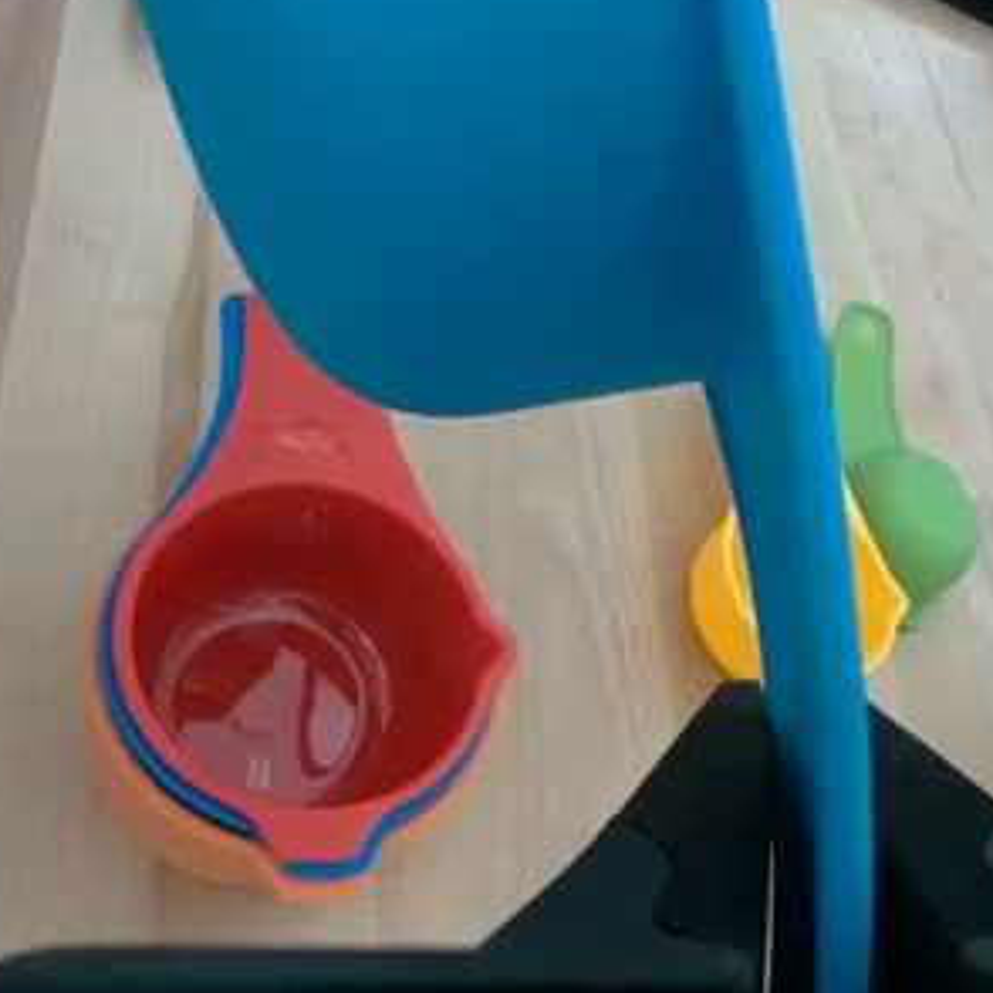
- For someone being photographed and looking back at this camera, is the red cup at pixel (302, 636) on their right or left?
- Right
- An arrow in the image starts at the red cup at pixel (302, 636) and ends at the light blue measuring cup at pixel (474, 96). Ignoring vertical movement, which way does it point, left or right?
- Right
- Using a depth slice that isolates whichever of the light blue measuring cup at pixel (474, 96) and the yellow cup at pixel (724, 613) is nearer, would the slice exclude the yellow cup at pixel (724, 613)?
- Yes
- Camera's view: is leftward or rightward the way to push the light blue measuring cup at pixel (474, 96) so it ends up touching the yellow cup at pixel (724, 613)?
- Rightward
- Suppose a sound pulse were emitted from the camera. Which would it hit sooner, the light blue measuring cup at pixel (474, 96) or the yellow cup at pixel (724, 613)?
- The light blue measuring cup
